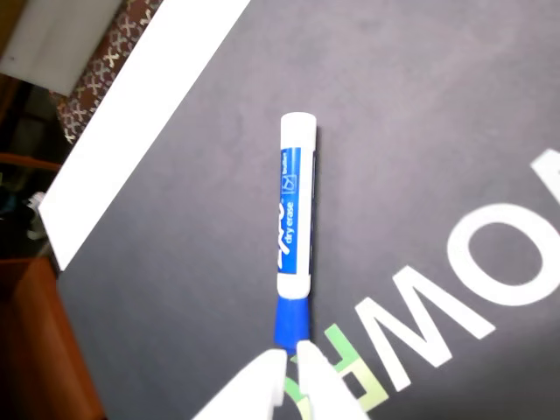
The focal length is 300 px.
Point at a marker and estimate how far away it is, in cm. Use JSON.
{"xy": [298, 126], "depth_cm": 15.0}
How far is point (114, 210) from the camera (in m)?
0.245
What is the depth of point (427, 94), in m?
0.139
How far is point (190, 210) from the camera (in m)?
0.206
